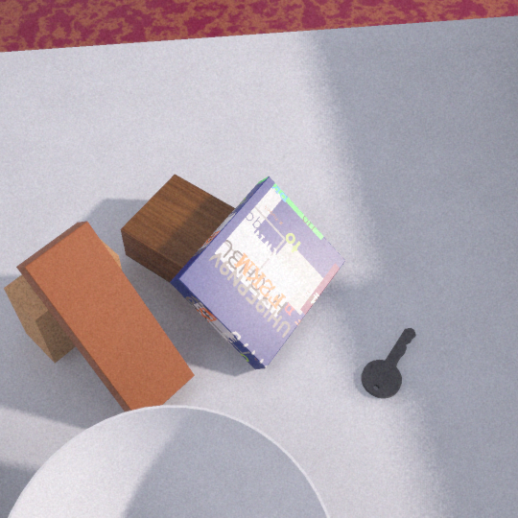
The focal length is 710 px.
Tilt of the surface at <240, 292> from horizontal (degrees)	34
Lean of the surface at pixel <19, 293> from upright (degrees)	90
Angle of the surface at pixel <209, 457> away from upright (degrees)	31
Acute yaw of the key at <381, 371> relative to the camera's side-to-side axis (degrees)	47
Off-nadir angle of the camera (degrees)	33
